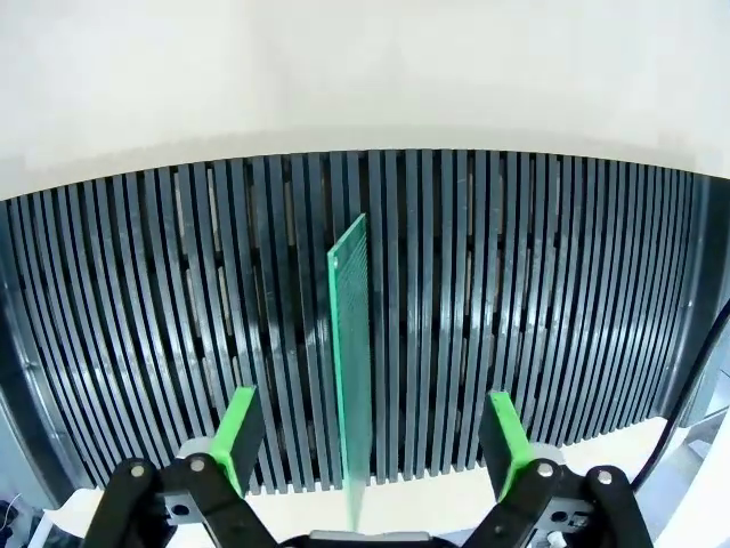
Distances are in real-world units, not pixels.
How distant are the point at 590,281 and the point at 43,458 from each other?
1.063ft

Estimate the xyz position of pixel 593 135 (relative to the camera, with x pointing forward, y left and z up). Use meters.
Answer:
(0.194, -0.130, 0.086)

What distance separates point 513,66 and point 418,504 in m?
0.28

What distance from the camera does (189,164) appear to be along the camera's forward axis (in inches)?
6.17

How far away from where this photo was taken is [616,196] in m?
0.19

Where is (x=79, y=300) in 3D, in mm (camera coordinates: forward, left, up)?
(162, 136, -7)

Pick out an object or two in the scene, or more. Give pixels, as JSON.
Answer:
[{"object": "BCB", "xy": [350, 377]}]

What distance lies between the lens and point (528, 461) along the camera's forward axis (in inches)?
4.20

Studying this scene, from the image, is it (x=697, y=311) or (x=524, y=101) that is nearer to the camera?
(x=524, y=101)

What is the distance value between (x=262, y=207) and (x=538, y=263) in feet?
0.43

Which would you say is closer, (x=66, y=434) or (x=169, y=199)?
(x=169, y=199)

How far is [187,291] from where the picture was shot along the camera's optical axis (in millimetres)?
175

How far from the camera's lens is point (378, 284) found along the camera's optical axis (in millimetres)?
182

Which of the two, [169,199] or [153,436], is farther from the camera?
[153,436]

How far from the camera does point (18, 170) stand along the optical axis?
0.15 m

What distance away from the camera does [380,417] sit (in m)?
0.20

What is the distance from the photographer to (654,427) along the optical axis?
0.28 m

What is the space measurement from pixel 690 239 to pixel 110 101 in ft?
1.12
